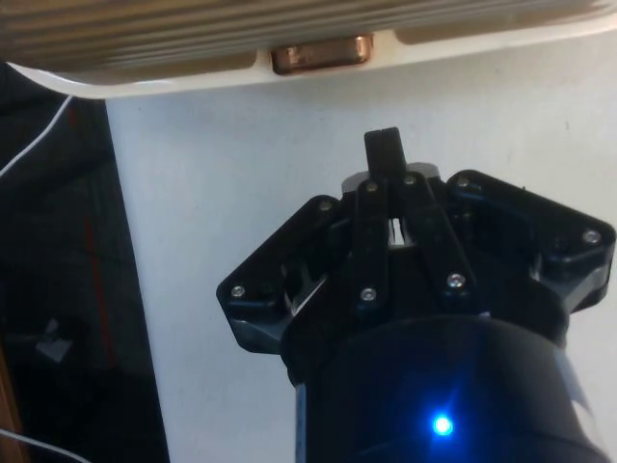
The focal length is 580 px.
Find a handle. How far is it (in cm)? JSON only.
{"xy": [320, 54], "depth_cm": 23.9}
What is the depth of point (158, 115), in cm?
43.2
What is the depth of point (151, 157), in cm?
44.8
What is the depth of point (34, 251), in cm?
154.0
